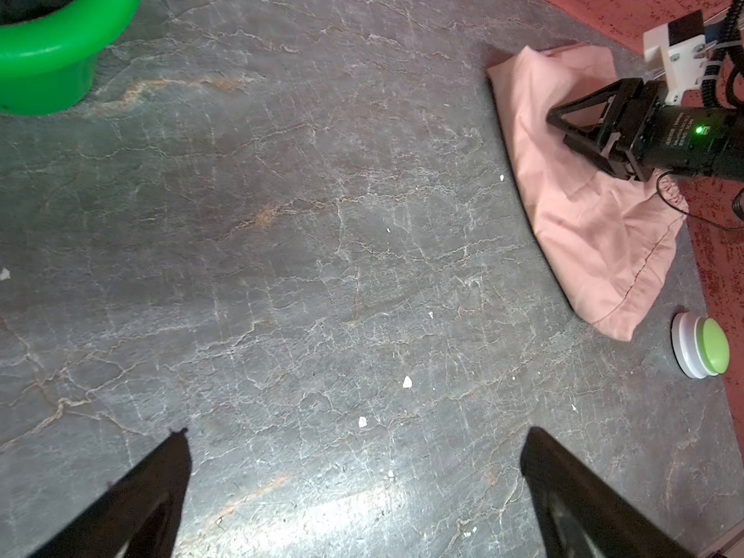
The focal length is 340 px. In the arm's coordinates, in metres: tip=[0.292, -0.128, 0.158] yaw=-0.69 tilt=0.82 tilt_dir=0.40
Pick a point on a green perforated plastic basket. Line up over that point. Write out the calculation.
Green perforated plastic basket: pixel (13, 63)
Where the gripper would land: (253, 390)
Error right in the image: about -0.111 m
Error up in the image: about 0.120 m
Image right, in the arm's axes = (cos(yaw), sin(yaw)) = (cos(-0.69), sin(-0.69)) = (0.771, -0.637)
Image up, in the arm's axes = (-sin(yaw), cos(yaw)) = (0.637, 0.771)
Move = error right * image right + error up * image up = -0.111 * (0.771, -0.637) + 0.120 * (0.637, 0.771) = (-0.009, 0.163) m
New position = tip + move = (0.292, -0.128) + (-0.009, 0.163) = (0.283, 0.035) m
Distance to move = sqrt((-0.009)^2 + 0.163^2) = 0.163 m
Lined up already (within 0.02 m)? 0.163 >= 0.02, so no
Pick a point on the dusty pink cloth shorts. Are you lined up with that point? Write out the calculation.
Dusty pink cloth shorts: pixel (608, 230)
Where the gripper would land: (253, 390)
Error right in the image: about 0.399 m
Error up in the image: about 0.151 m
Image right, in the arm's axes = (cos(yaw), sin(yaw)) = (cos(-0.69), sin(-0.69)) = (0.771, -0.637)
Image up, in the arm's axes = (-sin(yaw), cos(yaw)) = (0.637, 0.771)
Move = error right * image right + error up * image up = 0.399 * (0.771, -0.637) + 0.151 * (0.637, 0.771) = (0.404, -0.138) m
New position = tip + move = (0.292, -0.128) + (0.404, -0.138) = (0.696, -0.266) m
Distance to move = sqrt(0.404^2 + (-0.138)^2) = 0.427 m
Lined up (within 0.02 m)? 0.427 >= 0.02, so no
